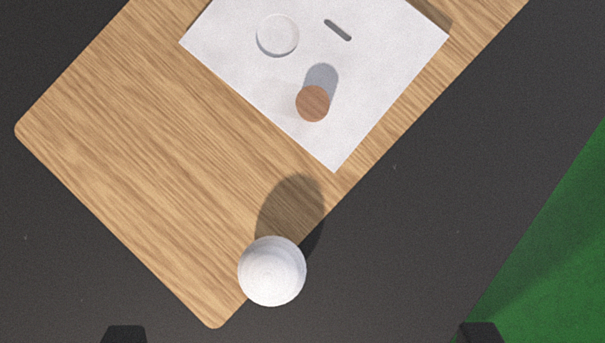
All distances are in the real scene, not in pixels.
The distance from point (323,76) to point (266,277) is 17.6 cm.
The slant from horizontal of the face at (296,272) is 51 degrees.
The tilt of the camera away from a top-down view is 4 degrees.
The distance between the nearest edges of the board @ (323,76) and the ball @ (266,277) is 6.9 cm.
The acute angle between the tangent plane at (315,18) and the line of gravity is 90 degrees.
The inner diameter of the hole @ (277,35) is 3.9 cm.
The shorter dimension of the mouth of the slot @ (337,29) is 0.7 cm.
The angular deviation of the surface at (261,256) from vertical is 55 degrees.
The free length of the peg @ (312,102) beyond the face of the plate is 1.7 cm.
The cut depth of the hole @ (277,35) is 0.3 cm.
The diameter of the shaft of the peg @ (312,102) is 2.8 cm.
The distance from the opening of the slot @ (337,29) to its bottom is 0.7 cm.
